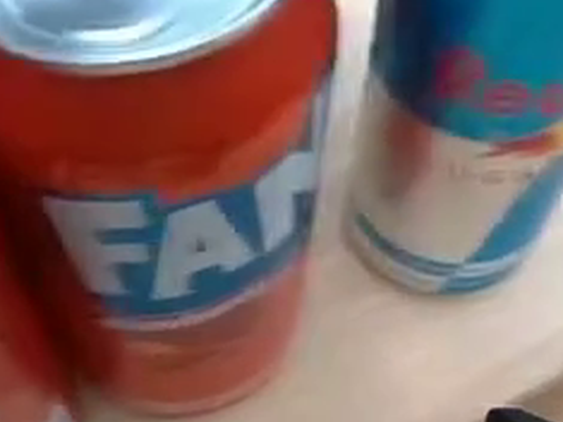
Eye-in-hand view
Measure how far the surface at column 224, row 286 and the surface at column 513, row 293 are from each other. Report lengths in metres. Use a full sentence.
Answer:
distance from the surface at column 224, row 286 to the surface at column 513, row 293 is roughly 0.111 m
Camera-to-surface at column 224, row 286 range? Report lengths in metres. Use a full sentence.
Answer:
From the viewpoint of this photo, the surface at column 224, row 286 is 0.145 m away.
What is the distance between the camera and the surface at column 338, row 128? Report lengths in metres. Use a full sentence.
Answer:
The surface at column 338, row 128 sits 0.258 m from the camera.
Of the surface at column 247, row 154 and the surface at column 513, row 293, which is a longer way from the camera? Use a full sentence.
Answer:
Given the surface at column 247, row 154 and the surface at column 513, row 293, the farther one from the lens is the surface at column 513, row 293.
